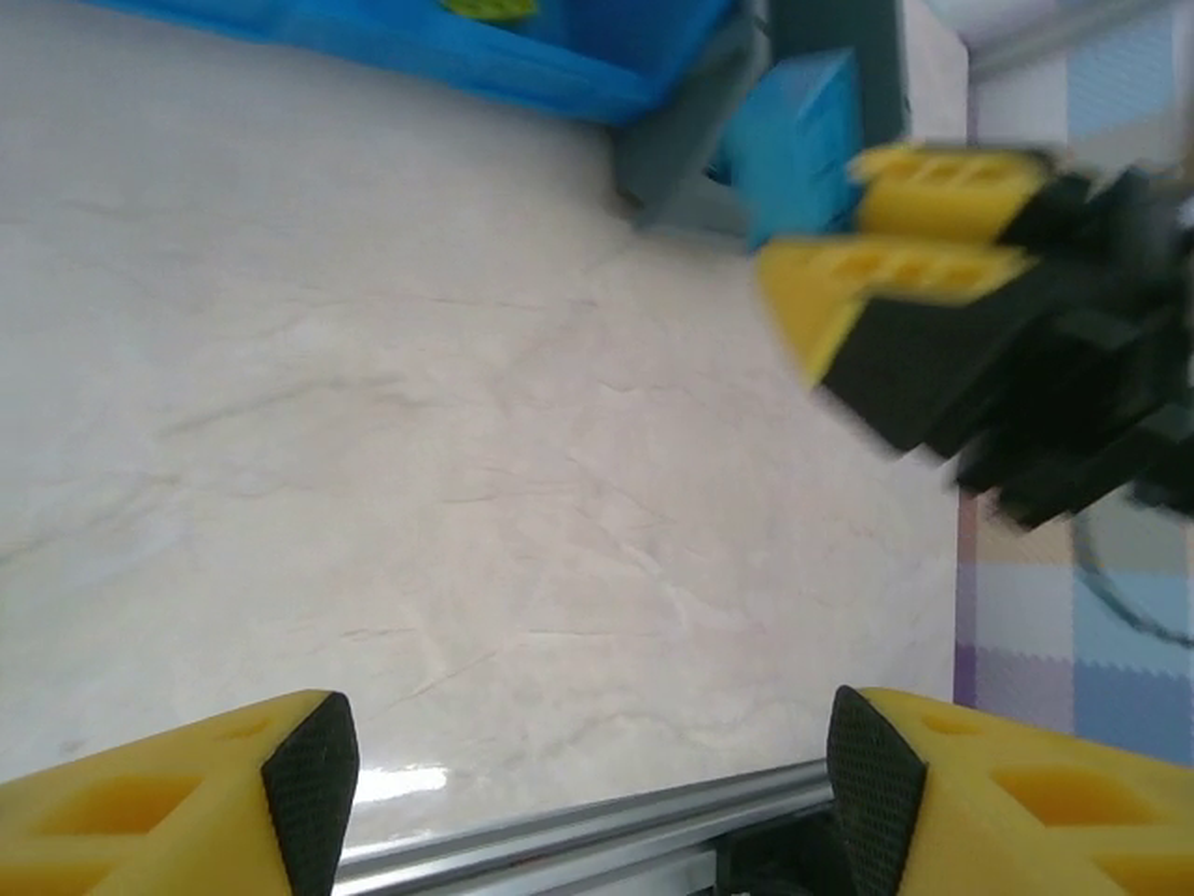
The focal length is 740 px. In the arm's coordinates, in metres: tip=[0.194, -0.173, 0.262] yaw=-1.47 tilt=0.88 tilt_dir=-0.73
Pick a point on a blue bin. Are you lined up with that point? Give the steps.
Blue bin: pixel (627, 66)
Where the gripper would land if lowered straight down: (159, 592)
Error right in the picture ≈ 0.193 m
Error up in the picture ≈ 0.262 m
Picture right, in the arm's axes = (cos(yaw), sin(yaw)) = (cos(-1.47), sin(-1.47)) = (0.101, -0.995)
Picture up, in the arm's axes = (-sin(yaw), cos(yaw)) = (0.995, 0.101)
Move = error right × picture right + error up × picture up = 0.193 × (0.101, -0.995) + 0.262 × (0.995, 0.101) = (0.280, -0.166) m
Target = tip + move = (0.194, -0.173) + (0.280, -0.166) = (0.474, -0.339) m
Distance to move = √(0.280² + (-0.166)²) = 0.326 m
Lined up (within 0.02 m)? 0.326 ≥ 0.02, so no
